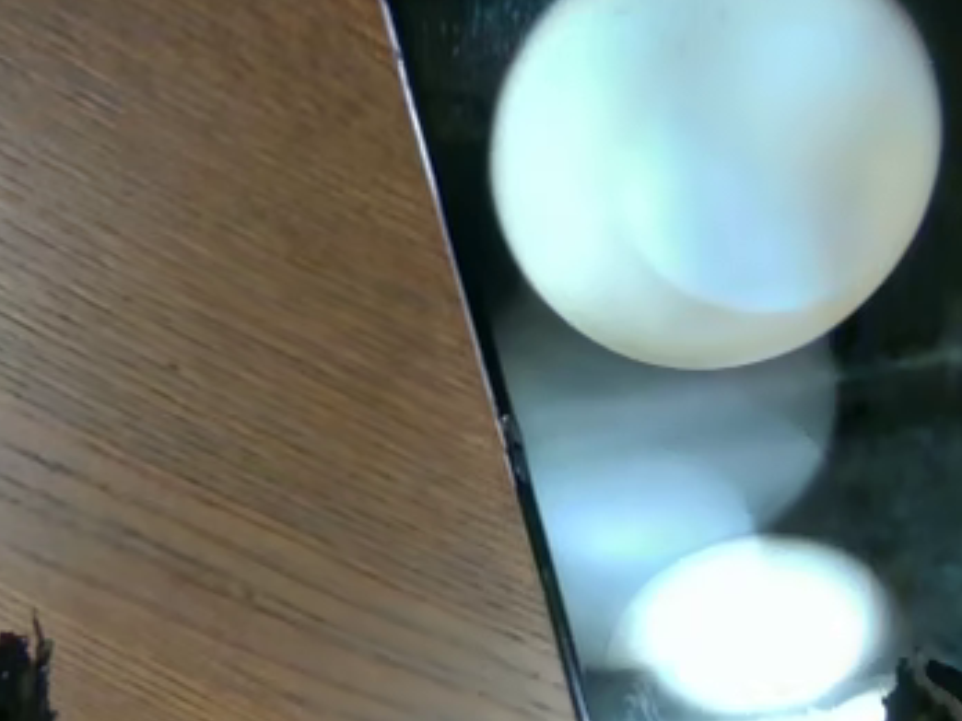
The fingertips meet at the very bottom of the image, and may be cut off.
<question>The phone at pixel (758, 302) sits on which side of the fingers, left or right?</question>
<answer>right</answer>
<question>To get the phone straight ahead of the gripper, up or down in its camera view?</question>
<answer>up</answer>
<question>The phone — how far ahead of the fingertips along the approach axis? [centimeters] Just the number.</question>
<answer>5</answer>
